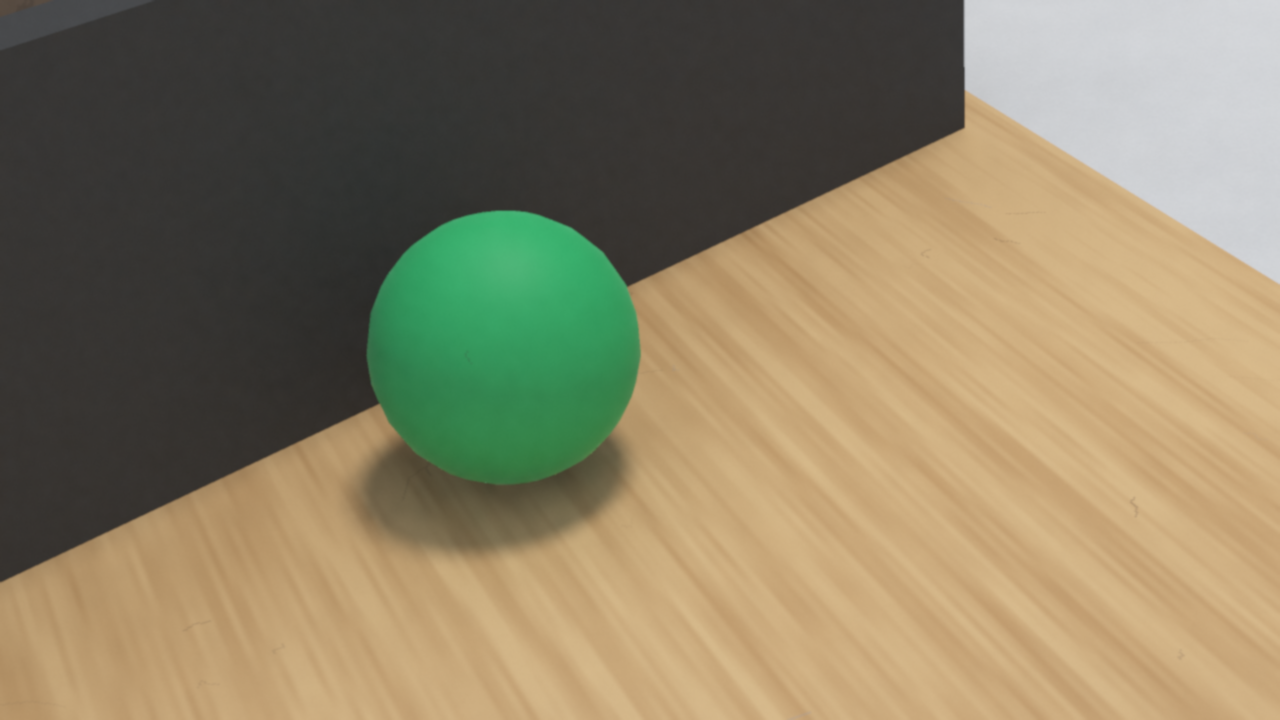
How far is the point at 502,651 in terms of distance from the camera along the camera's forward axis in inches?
10.96

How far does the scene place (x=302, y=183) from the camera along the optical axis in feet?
1.030

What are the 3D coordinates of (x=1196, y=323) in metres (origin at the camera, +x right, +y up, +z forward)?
(0.089, 0.006, 0.339)

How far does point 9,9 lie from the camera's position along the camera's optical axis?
0.330 m

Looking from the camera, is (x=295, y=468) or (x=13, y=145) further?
(x=295, y=468)

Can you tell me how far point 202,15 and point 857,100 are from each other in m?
0.139

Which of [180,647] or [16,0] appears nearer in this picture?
[180,647]

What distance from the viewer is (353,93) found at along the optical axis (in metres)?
0.315

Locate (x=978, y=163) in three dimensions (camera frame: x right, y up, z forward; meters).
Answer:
(0.064, 0.037, 0.398)

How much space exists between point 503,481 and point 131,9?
0.083 meters

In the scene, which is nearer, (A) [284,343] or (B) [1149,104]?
(A) [284,343]

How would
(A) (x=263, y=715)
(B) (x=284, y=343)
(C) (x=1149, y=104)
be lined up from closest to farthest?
1. (A) (x=263, y=715)
2. (B) (x=284, y=343)
3. (C) (x=1149, y=104)

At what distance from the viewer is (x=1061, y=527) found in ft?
0.960

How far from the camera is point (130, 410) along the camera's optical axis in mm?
307

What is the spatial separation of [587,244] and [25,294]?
0.078m

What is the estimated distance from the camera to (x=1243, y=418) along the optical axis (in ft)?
1.027

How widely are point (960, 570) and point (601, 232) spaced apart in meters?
0.101

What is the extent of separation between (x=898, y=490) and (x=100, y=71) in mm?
126

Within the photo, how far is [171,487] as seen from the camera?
1.038 ft

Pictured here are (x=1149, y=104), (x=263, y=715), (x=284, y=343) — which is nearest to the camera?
(x=263, y=715)

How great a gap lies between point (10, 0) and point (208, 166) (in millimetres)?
54

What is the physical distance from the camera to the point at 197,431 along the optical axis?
0.316 m

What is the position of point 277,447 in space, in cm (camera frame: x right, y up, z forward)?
(-5.6, -1.4, 32.7)
